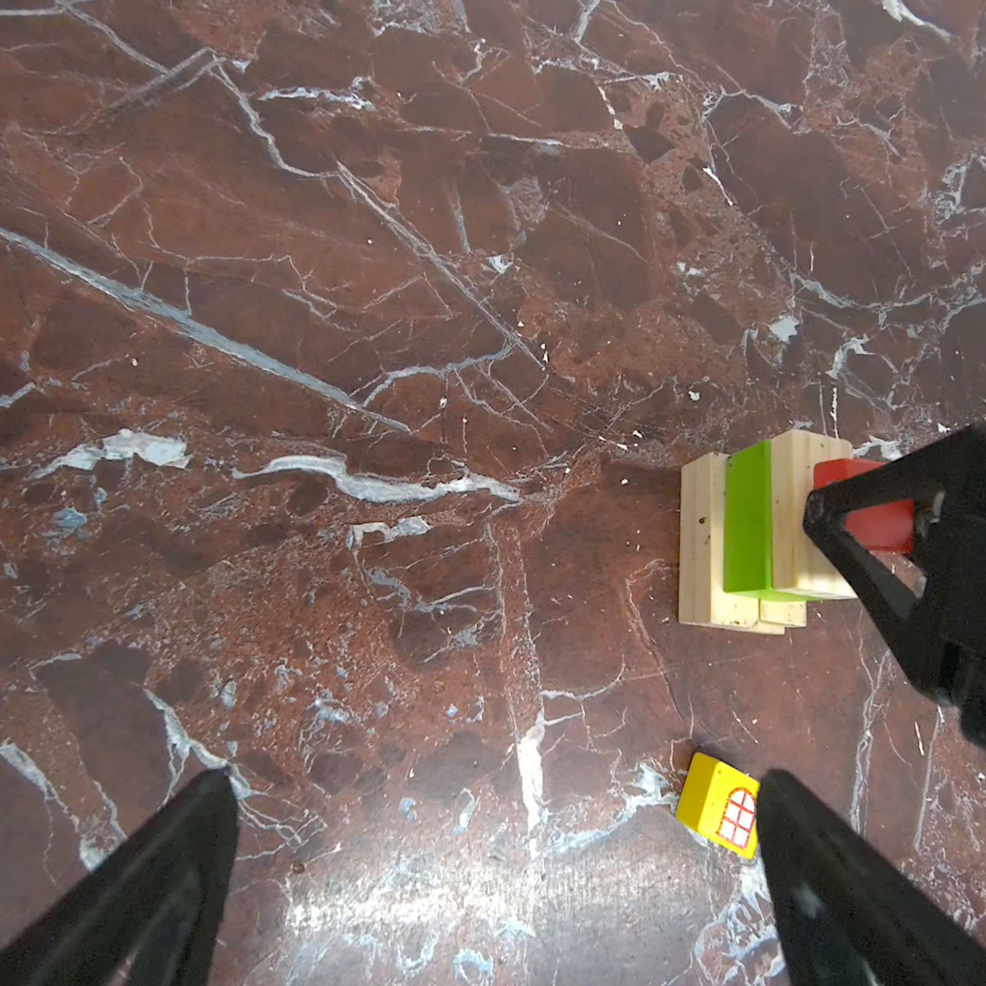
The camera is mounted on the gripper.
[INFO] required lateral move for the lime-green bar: right
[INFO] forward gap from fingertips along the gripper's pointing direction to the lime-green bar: 14.4 centimeters
